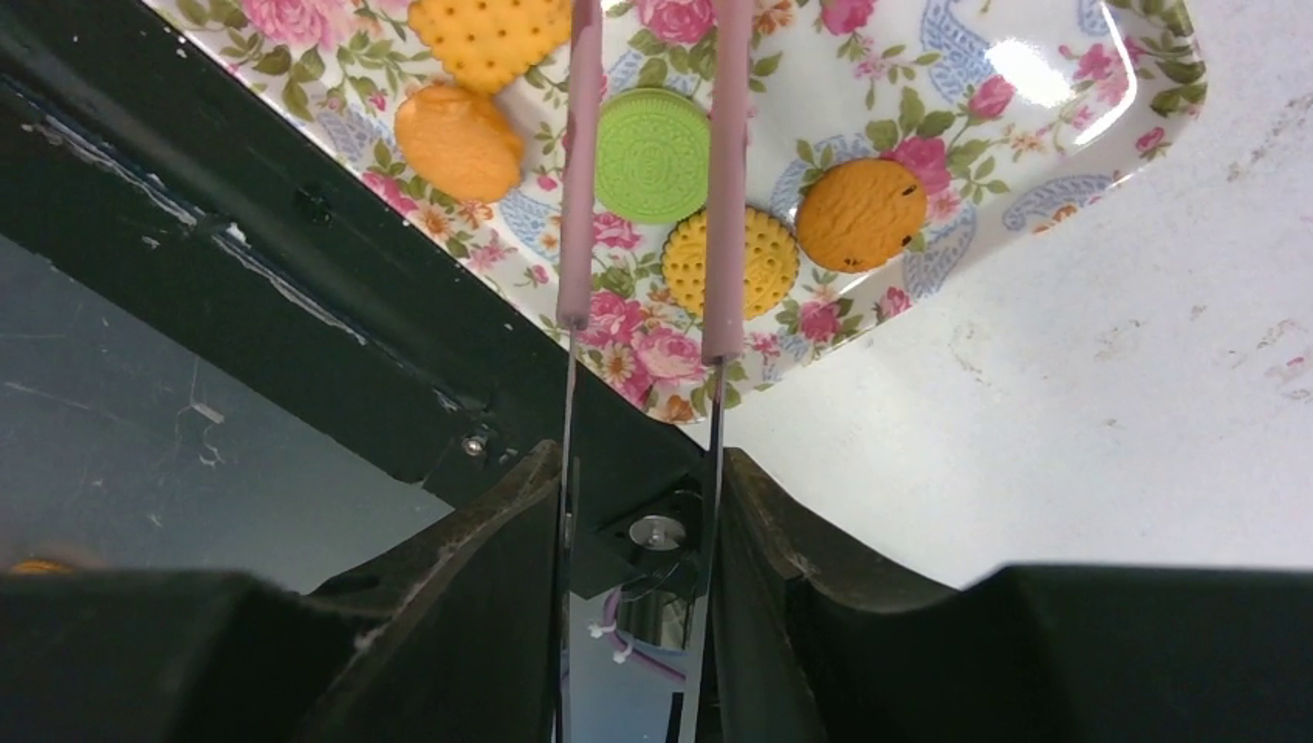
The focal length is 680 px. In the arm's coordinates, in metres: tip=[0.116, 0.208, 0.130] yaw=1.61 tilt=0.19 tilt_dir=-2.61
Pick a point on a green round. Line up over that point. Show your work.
Green round: pixel (654, 132)
Going straight down, the gripper lands at: (670, 220)
Offset right in the image ~ -0.006 m
Offset up in the image ~ 0.030 m
Image right, in the arm's axes = (cos(yaw), sin(yaw)) = (cos(1.61), sin(1.61)) = (-0.039, 0.999)
Image up, in the arm's axes = (-sin(yaw), cos(yaw)) = (-0.999, -0.039)
Move = offset right * image right + offset up * image up = -0.006 * (-0.039, 0.999) + 0.030 * (-0.999, -0.039) = (-0.030, -0.007) m
New position = tip + move = (0.116, 0.208) + (-0.030, -0.007) = (0.086, 0.201) m
Distance to move = sqrt((-0.030)**2 + (-0.007)**2) = 0.031 m
Lined up already (within 0.02 m)? 0.031 >= 0.02, so no
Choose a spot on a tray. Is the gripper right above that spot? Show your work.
Tray: pixel (1024, 99)
Going straight down, the gripper lands at: (670, 220)
Offset right in the image ~ 0.108 m
Offset up in the image ~ 0.042 m
Image right, in the arm's axes = (cos(yaw), sin(yaw)) = (cos(1.61), sin(1.61)) = (-0.039, 0.999)
Image up, in the arm's axes = (-sin(yaw), cos(yaw)) = (-0.999, -0.039)
Move = offset right * image right + offset up * image up = 0.108 * (-0.039, 0.999) + 0.042 * (-0.999, -0.039) = (-0.046, 0.106) m
New position = tip + move = (0.116, 0.208) + (-0.046, 0.106) = (0.070, 0.314) m
Distance to move = sqrt((-0.046)**2 + 0.106**2) = 0.116 m
Lined up (within 0.02 m)? 0.116 >= 0.02, so no
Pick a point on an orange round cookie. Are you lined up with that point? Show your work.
Orange round cookie: pixel (863, 205)
Going straight down, the gripper lands at: (670, 220)
Offset right in the image ~ 0.064 m
Offset up in the image ~ 0.008 m
Image right, in the arm's axes = (cos(yaw), sin(yaw)) = (cos(1.61), sin(1.61)) = (-0.039, 0.999)
Image up, in the arm's axes = (-sin(yaw), cos(yaw)) = (-0.999, -0.039)
Move = offset right * image right + offset up * image up = 0.064 * (-0.039, 0.999) + 0.008 * (-0.999, -0.039) = (-0.010, 0.064) m
New position = tip + move = (0.116, 0.208) + (-0.010, 0.064) = (0.106, 0.272) m
Distance to move = sqrt((-0.010)**2 + 0.064**2) = 0.065 m
Lined up (within 0.02 m)? 0.065 >= 0.02, so no
